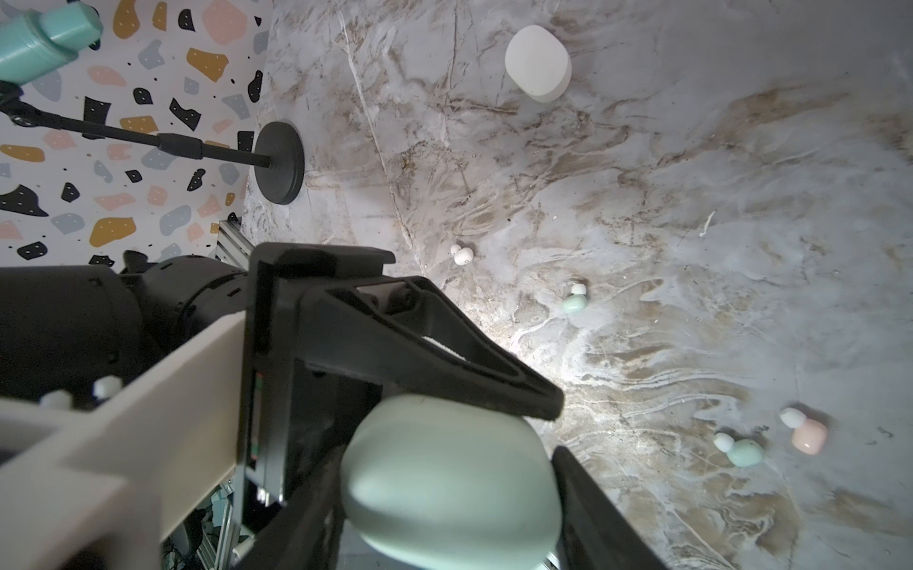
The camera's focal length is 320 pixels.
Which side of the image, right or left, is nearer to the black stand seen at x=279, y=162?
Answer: Left.
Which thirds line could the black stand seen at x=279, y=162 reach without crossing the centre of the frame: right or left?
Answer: Left.
